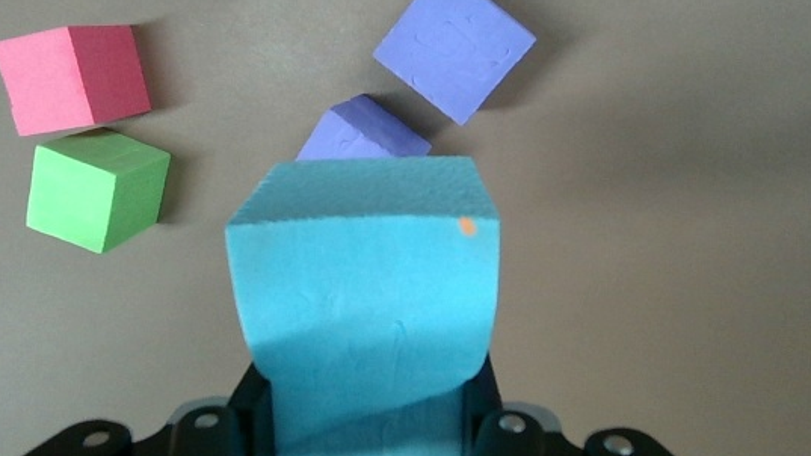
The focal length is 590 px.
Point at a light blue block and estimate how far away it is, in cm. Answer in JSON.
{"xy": [364, 261], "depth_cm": 12.4}
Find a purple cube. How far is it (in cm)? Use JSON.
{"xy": [455, 43], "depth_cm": 30.2}
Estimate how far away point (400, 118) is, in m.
0.379
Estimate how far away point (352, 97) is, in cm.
38.2
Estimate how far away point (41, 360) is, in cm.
49.6
